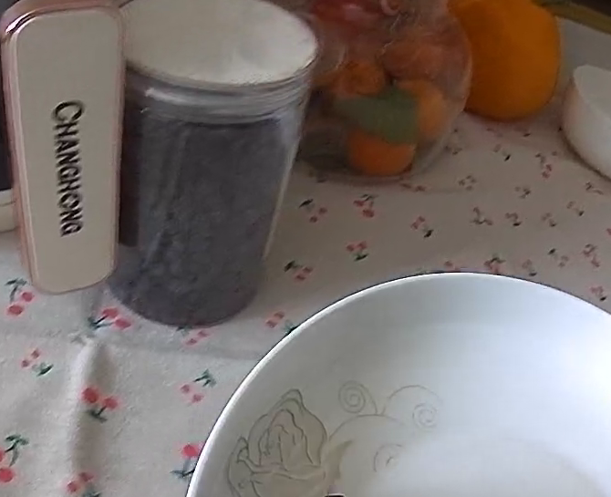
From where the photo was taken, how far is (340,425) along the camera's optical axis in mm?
168

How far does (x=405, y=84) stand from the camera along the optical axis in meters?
0.360

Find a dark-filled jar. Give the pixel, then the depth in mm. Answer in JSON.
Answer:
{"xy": [206, 169], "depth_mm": 226}

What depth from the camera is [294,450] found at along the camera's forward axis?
15.8 centimetres

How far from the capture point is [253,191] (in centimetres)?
24.3

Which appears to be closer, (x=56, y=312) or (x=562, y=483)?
(x=562, y=483)

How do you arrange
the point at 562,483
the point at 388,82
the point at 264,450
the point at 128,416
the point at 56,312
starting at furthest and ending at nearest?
1. the point at 388,82
2. the point at 56,312
3. the point at 128,416
4. the point at 562,483
5. the point at 264,450

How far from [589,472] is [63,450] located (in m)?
0.176

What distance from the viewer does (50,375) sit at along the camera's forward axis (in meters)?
0.246

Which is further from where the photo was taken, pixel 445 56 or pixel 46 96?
pixel 445 56

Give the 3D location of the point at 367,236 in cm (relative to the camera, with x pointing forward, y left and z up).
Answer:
(34.3, -3.1, 0.6)

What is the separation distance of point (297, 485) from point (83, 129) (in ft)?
0.407

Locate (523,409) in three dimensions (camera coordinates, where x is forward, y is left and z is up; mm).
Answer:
(182, -63, -44)

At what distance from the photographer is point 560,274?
0.371 metres

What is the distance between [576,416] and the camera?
0.181 m

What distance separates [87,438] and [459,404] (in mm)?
134

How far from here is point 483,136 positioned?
1.464 ft

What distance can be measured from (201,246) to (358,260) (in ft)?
0.334
